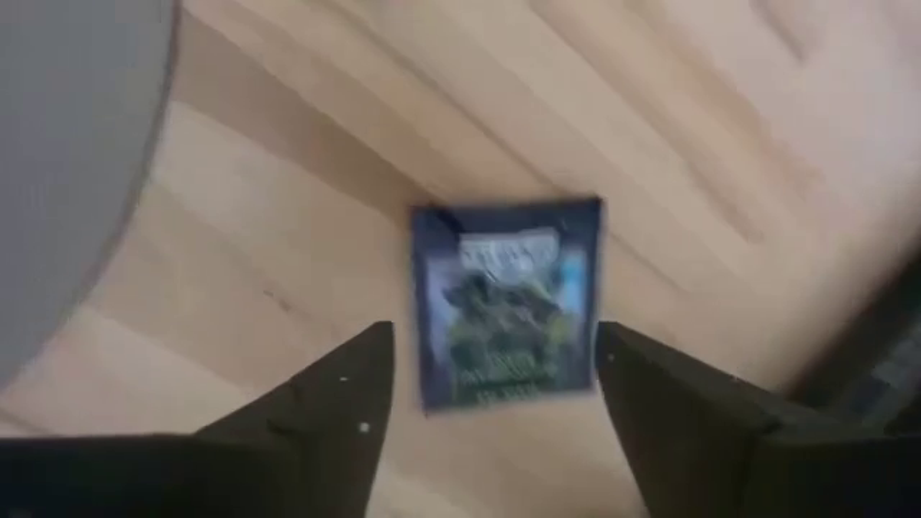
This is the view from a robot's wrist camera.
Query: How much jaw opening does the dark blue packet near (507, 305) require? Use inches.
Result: 2.5 inches
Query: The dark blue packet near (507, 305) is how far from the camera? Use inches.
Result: 6.2 inches
